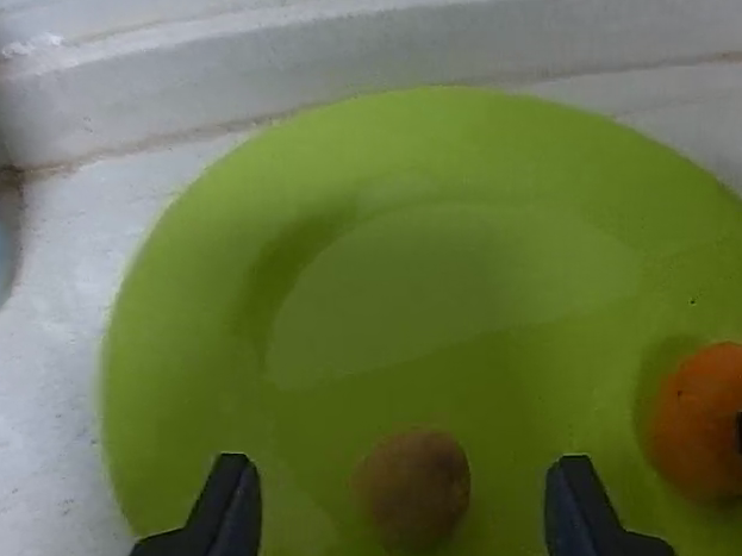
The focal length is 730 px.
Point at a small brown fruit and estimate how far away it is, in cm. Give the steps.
Position in the image: (415, 486)
Edges: (361, 520), (469, 466)
Size in the image = √((469 − 361)² + (520 − 466)²) = 121 px
Physical size ≈ 2.8 cm
Depth = focal length × physical size ÷ size in the image = 730 × 2.8 ÷ 121 = 16.9 cm
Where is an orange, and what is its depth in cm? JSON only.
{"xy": [704, 420], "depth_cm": 16.6}
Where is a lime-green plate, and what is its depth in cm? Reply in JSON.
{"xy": [472, 206], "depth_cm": 24.5}
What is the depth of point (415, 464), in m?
0.162
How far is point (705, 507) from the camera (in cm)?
18.0
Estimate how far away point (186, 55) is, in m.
0.242
